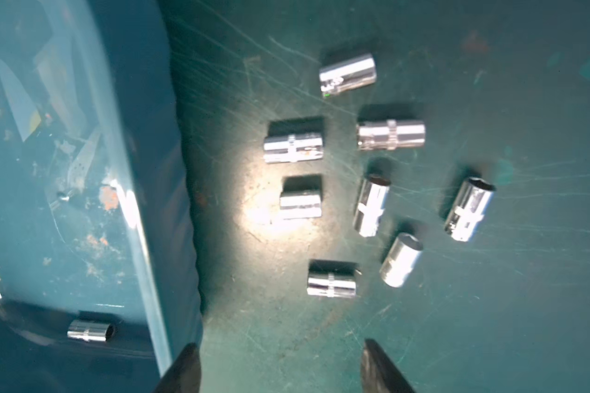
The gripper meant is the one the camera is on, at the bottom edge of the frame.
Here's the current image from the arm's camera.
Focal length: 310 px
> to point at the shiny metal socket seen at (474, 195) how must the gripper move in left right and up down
Right 8.6cm / up 2.7cm
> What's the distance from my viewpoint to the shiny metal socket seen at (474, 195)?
13.6cm
